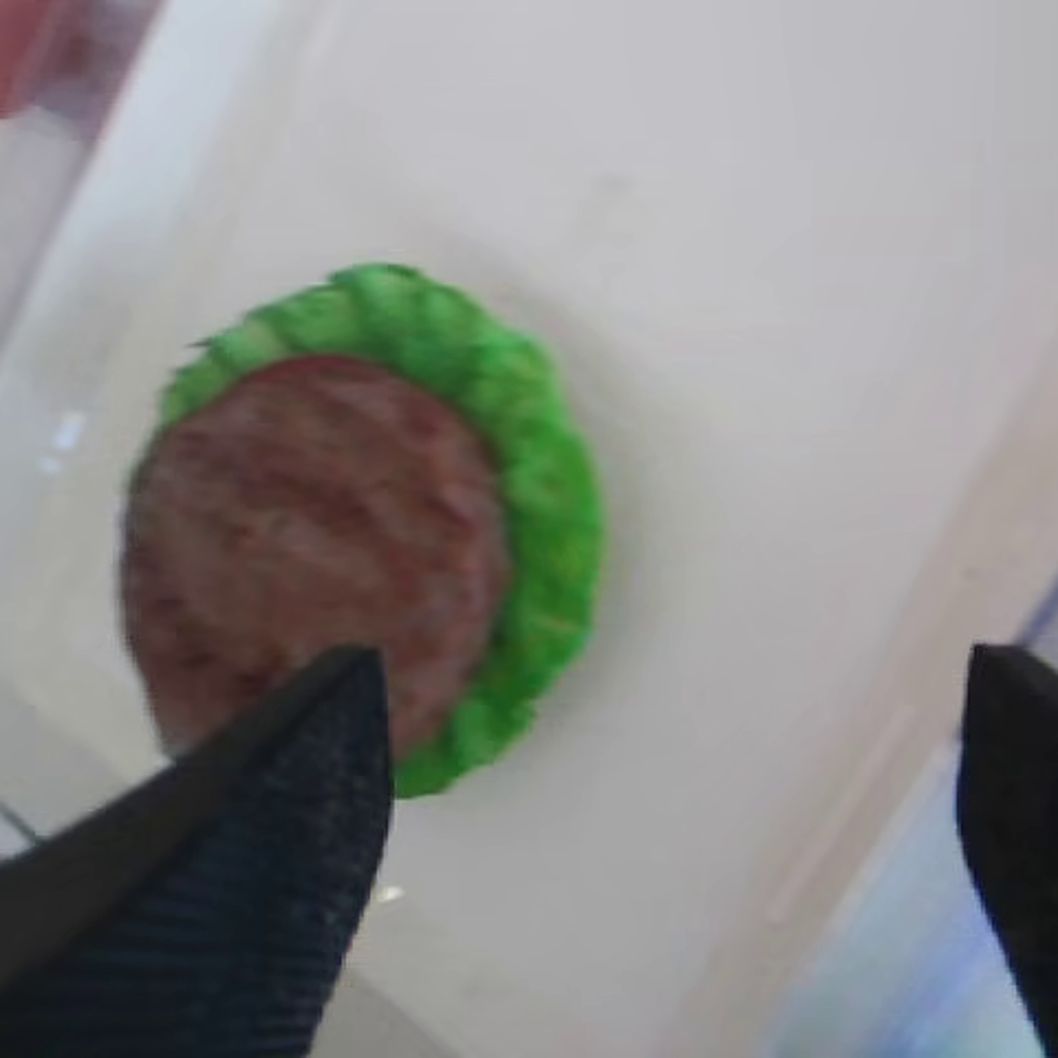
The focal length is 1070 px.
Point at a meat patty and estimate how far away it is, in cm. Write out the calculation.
Position in the image: (314, 512)
Edges: (124, 549), (508, 560)
Size in pixels = sqrt((508 - 124)^2 + (560 - 549)^2) = 384 px
Real size: about 8.9 cm
Depth = focal length * real size / size in pixels = 1070 * 8.9 / 384 = 24.8 cm
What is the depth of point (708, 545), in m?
0.240
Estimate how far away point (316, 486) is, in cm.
23.6
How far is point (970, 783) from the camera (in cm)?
11.7
